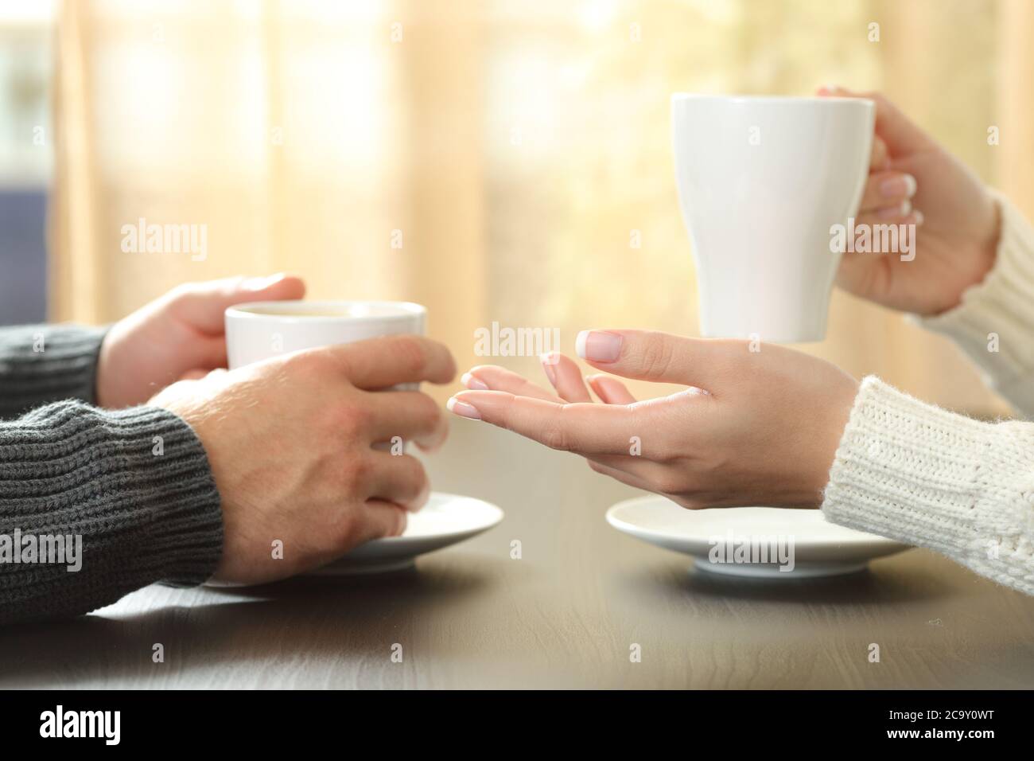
Question: Determine whether the white saucer at x=750, y=536 is positioned at a distance of less than 40 centimeters from the camera. (yes/no)
Answer: No.

Question: what depth is the spot at x=38, y=475 at
Answer: 75.2 centimeters.

Question: Determine whether the white coffee cup at x=768, y=205 is positioned at a distance of less than 200 centimeters from the camera. (yes/no)
Answer: Yes.

Question: Tell me how much more distant the spot at x=934, y=305 is than the spot at x=839, y=430.
Answer: 42.2 centimeters.

Question: What's the depth of the spot at x=72, y=530 in this frame?
Answer: 74.3 centimeters.

